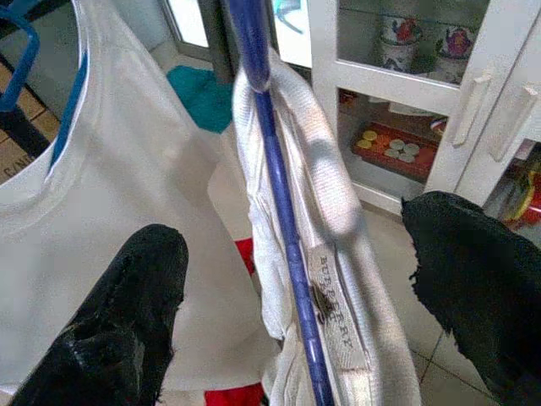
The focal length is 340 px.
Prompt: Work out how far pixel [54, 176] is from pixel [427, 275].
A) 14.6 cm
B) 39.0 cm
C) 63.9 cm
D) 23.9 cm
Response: D

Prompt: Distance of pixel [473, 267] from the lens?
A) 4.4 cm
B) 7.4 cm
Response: B

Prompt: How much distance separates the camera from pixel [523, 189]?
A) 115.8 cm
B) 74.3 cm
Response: B

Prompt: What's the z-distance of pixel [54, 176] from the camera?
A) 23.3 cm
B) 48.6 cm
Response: A

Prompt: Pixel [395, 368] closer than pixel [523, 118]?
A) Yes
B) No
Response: A

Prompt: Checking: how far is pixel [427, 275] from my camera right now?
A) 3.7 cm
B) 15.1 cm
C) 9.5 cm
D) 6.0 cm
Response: C

